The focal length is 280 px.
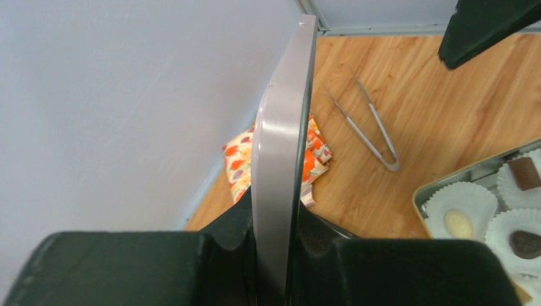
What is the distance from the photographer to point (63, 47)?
424 mm

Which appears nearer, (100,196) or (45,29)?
(45,29)

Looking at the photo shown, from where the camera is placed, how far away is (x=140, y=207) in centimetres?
57.7

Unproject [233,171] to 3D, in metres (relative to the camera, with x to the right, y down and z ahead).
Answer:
(-0.088, 0.032, 0.583)

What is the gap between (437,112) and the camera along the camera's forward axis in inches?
17.39

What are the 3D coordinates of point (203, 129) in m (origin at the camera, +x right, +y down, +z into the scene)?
(-0.163, -0.061, 0.627)

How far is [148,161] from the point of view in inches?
22.12

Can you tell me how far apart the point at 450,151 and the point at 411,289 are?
0.44 meters

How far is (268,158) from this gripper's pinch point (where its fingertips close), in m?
0.09

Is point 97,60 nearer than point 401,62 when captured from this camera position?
Yes

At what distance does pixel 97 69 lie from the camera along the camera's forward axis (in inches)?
18.16

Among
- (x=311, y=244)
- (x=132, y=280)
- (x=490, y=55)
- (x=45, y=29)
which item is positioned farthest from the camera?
(x=490, y=55)

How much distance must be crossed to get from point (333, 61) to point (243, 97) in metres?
0.23

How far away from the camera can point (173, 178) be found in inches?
23.96

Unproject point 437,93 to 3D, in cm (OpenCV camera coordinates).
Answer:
(27.2, -10.5, 45.6)

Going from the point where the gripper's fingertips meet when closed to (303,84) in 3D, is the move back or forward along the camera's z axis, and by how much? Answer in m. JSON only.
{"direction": "back", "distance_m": 0.079}

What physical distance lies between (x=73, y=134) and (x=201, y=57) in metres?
0.28

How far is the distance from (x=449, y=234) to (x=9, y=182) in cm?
64.0

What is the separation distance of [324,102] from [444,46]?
17.51 inches

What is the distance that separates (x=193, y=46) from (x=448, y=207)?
529 mm

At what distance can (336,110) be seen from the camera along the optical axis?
560 millimetres

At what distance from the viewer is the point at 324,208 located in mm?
470

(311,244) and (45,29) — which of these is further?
(45,29)

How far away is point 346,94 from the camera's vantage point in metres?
0.57

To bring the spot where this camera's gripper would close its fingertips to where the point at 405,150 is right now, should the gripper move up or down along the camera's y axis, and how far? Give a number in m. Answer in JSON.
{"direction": "up", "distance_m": 0.028}

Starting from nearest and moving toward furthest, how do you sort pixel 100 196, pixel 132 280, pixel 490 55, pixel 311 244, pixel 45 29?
pixel 132 280 → pixel 311 244 → pixel 45 29 → pixel 490 55 → pixel 100 196

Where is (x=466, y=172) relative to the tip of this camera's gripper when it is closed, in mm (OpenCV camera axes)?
(241, 2, 195)
